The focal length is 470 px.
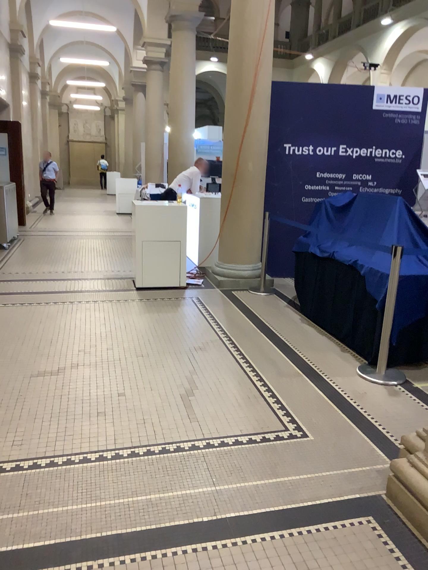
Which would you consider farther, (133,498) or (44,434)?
(44,434)

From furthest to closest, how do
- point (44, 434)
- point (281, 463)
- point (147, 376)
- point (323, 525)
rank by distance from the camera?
point (147, 376) → point (44, 434) → point (281, 463) → point (323, 525)

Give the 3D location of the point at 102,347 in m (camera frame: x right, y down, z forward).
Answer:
(-0.87, 0.54, 3.72)

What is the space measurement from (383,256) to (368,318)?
0.50 metres

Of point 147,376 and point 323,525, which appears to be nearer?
point 323,525

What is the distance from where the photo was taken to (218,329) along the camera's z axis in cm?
421

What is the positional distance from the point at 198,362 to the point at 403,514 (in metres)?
1.80

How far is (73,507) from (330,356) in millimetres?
2299

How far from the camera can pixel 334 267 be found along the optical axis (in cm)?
423

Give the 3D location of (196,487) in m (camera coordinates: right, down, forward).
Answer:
(-0.08, 0.95, 2.17)

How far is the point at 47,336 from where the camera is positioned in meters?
3.91

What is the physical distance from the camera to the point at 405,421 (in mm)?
2791

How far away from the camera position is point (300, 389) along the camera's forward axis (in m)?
3.14

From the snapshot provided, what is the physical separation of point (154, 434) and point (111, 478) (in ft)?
1.35

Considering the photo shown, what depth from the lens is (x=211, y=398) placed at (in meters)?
3.00

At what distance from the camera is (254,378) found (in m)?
3.28

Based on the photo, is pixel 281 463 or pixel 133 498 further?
pixel 281 463

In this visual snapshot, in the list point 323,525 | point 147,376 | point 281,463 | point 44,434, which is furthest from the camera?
point 147,376

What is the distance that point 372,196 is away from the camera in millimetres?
4238

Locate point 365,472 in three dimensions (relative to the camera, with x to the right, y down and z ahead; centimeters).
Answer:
(75, 95, 232)

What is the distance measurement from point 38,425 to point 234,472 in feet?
3.72

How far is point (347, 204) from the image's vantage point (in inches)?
176

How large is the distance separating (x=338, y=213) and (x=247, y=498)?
311 centimetres
